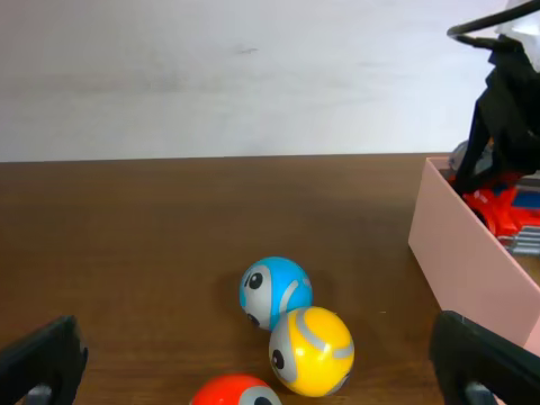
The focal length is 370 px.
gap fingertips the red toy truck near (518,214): 28.0 centimeters
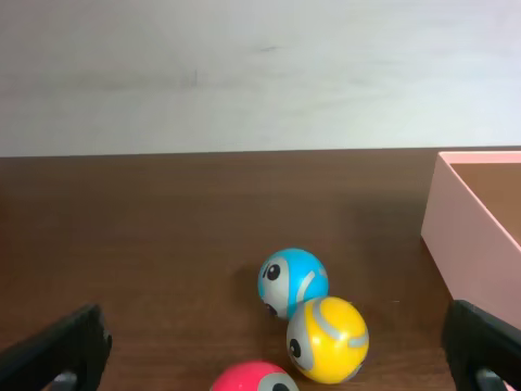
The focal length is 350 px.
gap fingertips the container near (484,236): 23.1 centimeters
